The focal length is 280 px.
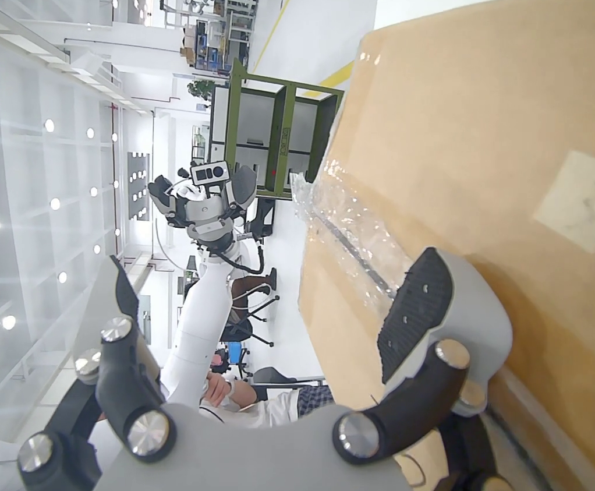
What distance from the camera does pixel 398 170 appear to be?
140 millimetres

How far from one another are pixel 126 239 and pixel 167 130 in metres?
2.653

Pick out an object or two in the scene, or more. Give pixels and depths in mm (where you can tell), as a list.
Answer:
- brown cardboard box (484,121): 97 mm
- pale square sticker (586,200)

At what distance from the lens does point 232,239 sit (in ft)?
1.465

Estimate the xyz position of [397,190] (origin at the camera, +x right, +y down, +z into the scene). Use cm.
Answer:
(4.8, -2.7, 14.1)

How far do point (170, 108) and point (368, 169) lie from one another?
22.666ft

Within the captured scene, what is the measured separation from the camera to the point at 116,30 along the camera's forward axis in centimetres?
463.6

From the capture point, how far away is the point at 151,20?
5.076 metres

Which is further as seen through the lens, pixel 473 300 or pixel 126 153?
pixel 126 153

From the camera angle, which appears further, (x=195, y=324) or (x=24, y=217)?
(x=24, y=217)

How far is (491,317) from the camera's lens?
0.075 m

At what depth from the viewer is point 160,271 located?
5755mm

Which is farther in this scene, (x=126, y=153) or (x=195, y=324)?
(x=126, y=153)

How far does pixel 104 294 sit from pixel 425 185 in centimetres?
13.4

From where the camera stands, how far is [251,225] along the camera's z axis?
3.245m

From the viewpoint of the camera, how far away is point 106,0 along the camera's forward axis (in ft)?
15.631

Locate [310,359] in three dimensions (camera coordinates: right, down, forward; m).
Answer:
(0.085, 0.930, 2.286)

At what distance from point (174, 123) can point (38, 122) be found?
2.474 meters
